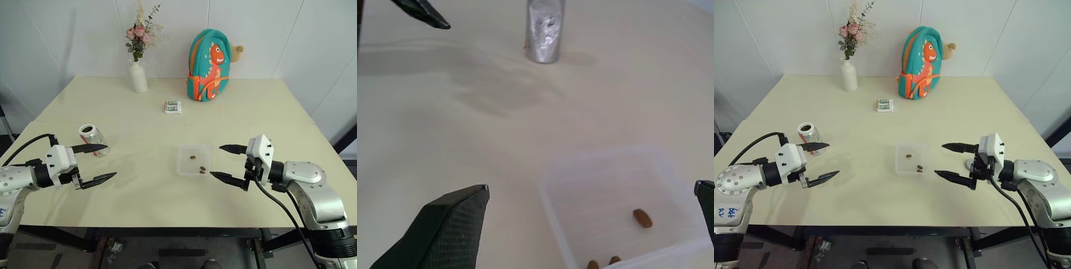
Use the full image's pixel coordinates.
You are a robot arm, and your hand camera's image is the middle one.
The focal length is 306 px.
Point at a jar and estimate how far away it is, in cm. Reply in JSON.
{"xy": [544, 23], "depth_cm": 43.4}
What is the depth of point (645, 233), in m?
0.27
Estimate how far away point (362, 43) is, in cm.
44.8
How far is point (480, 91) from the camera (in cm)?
39.9
